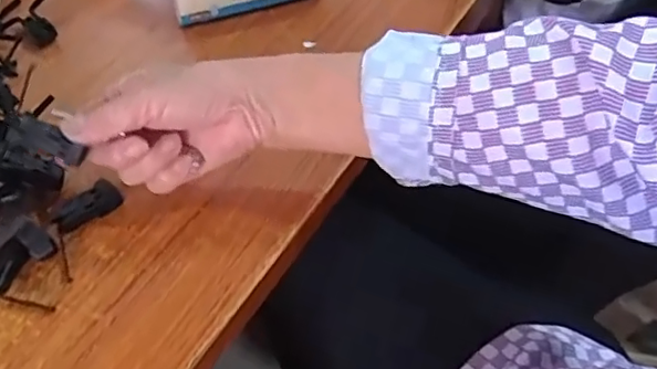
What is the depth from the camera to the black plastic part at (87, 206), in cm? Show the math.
Edge pixels: (55, 225), (118, 188)
Real size across the line of sight ≈ 5.0 cm
Apparent size = √((118 - 55)² + (225 - 188)²) = 73 px
Focal length ≈ 650 px
Depth = focal length · real size / apparent size = 650 · 5.0 / 73 = 44.5 cm
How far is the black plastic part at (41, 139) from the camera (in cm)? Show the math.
Edge pixels: (4, 119), (85, 157)
Real size across the line of sight ≈ 5.4 cm
Apparent size = √((85 - 4)² + (157 - 119)²) = 89 px
Depth = focal length · real size / apparent size = 650 · 5.4 / 89 = 39.4 cm
